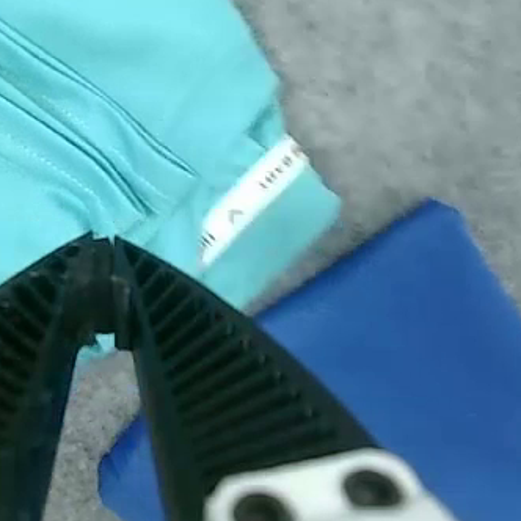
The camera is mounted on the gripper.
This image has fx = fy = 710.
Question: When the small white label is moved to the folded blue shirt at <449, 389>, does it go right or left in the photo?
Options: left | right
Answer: right

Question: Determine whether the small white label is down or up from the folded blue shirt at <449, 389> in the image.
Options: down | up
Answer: up

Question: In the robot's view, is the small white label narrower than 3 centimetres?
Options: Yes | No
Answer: Yes

